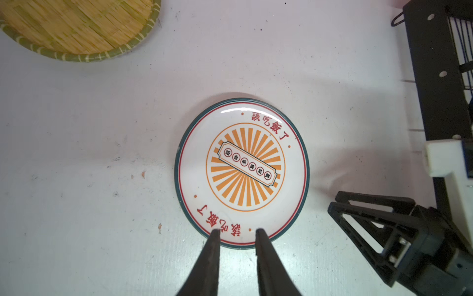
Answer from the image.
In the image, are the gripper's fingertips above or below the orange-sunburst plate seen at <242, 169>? Below
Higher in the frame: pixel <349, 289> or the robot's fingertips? The robot's fingertips
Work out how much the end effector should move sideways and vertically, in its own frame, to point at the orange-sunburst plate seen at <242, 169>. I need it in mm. Right: 6 mm / down: 43 mm
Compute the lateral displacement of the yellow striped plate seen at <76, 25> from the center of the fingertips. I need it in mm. Left: 193 mm
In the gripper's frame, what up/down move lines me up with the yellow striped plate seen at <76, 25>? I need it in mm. Up: 119 mm
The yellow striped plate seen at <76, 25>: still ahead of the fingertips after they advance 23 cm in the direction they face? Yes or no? No
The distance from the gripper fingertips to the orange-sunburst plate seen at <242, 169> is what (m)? 0.137 m
